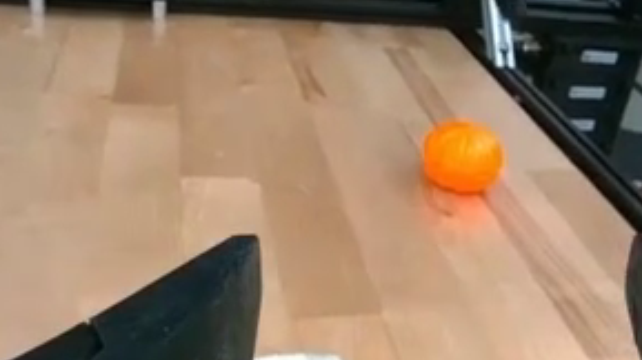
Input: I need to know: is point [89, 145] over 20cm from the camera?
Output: Yes.
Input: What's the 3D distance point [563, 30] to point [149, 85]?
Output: 47.6cm.
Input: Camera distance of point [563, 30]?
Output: 78.9cm.
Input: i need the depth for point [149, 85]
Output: 55.6cm.
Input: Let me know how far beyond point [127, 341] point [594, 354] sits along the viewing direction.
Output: 27.0cm.
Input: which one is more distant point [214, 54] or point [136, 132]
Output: Point [214, 54].
